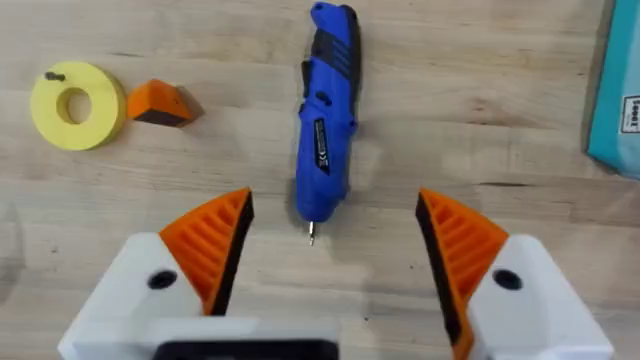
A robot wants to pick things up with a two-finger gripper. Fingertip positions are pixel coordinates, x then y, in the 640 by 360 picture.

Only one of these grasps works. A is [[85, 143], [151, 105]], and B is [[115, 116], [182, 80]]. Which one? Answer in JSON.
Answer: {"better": "B", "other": "finger_hits_object"}

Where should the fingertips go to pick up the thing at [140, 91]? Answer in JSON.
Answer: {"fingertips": [[151, 139], [156, 64]]}

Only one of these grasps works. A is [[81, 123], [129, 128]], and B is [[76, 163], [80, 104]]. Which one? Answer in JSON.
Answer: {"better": "B", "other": "finger_hits_object"}

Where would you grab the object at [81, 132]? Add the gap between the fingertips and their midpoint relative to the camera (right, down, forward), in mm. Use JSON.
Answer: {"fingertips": [[81, 105], [88, 53]], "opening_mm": 52, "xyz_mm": [-242, -96, 370]}

